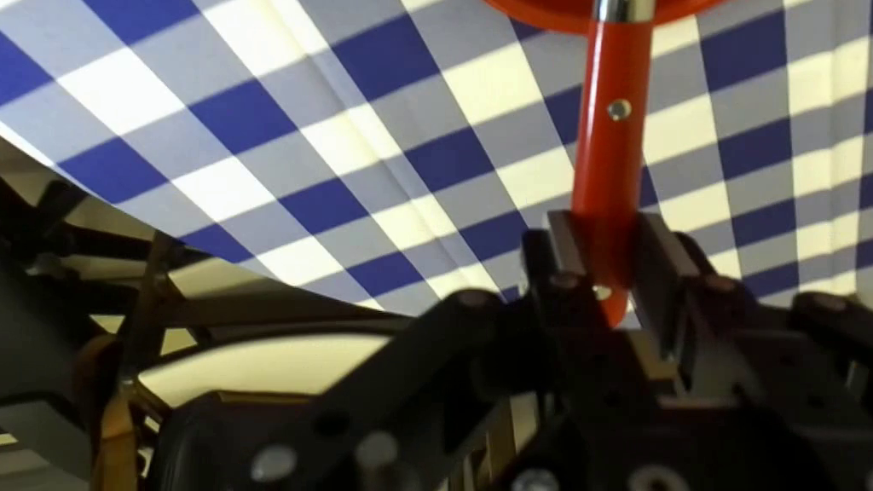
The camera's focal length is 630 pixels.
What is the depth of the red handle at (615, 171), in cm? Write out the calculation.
Physical size: about 1.5 cm
Edges: (576, 168), (639, 174)
Size in pixels = sqrt((639 - 576)^2 + (174 - 168)^2) = 63 px
Distance = focal length * physical size / size in pixels = 630 * 1.5 / 63 = 15.0 cm
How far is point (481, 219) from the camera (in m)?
0.415
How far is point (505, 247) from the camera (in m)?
0.438
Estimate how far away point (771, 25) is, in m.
0.326
